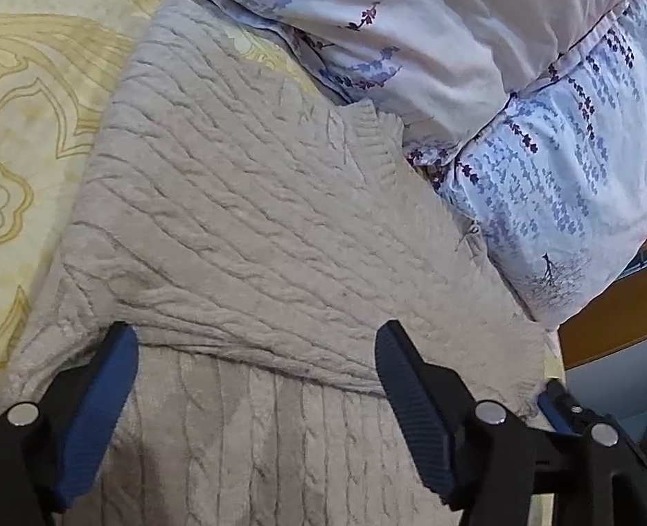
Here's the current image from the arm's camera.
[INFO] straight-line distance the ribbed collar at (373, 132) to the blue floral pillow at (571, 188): 0.250 meters
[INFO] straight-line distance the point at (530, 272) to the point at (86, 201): 0.461 meters
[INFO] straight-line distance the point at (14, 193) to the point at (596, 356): 1.986 meters
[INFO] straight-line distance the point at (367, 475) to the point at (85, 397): 0.142 meters
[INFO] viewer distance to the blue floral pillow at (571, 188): 0.382 meters
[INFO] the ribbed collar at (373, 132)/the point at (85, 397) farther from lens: the ribbed collar at (373, 132)
